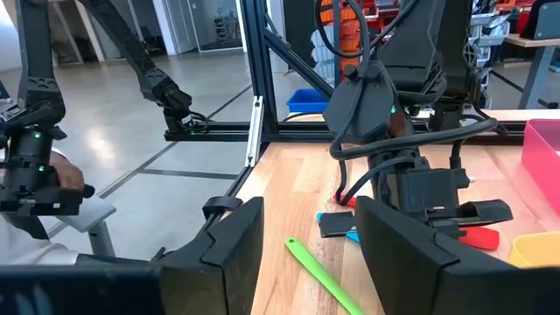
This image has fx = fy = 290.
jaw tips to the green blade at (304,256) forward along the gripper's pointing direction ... 18.2 cm
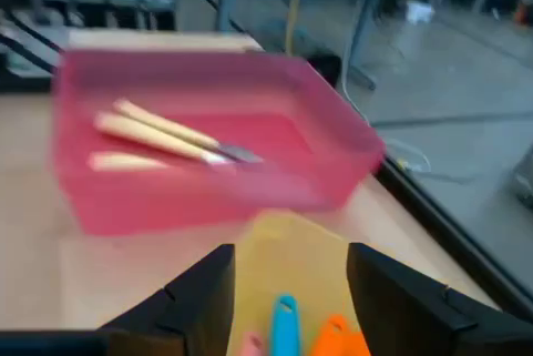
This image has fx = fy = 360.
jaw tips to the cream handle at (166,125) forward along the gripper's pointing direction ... 24.5 cm
